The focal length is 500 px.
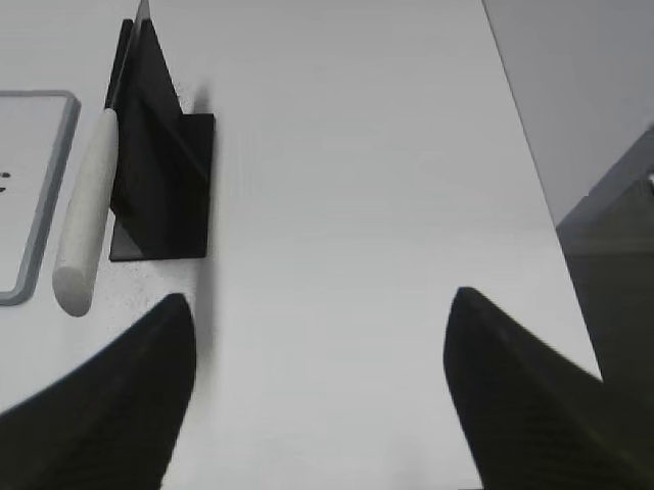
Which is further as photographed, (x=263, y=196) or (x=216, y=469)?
(x=263, y=196)

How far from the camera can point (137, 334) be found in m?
0.10

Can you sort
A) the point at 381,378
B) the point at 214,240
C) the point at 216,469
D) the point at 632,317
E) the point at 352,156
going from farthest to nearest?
the point at 632,317
the point at 352,156
the point at 214,240
the point at 381,378
the point at 216,469

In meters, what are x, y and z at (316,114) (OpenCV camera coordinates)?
(-0.013, -0.109, 0.489)

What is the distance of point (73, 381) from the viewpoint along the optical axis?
0.08 m

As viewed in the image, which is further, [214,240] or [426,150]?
[426,150]

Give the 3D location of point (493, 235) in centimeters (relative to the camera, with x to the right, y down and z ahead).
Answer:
(14.0, 0.8, 42.9)

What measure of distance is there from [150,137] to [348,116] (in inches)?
7.70

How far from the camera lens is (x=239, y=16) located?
1.827 ft

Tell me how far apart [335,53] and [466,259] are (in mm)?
262

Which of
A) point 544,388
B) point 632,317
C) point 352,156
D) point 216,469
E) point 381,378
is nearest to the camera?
point 544,388

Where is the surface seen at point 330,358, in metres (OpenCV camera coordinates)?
(0.001, 0.100, 0.377)

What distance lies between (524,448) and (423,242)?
346 mm

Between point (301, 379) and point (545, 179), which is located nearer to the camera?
point (301, 379)

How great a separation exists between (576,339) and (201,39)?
1.506 feet

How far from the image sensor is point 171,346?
3.99 inches

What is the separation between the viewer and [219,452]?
34.6 cm

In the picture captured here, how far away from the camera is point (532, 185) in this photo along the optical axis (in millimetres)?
454

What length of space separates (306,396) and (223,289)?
10.6 centimetres

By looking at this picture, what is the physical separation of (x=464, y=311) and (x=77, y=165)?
0.44 m

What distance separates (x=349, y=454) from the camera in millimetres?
347

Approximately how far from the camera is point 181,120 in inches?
18.64

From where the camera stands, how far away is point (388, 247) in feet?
1.38
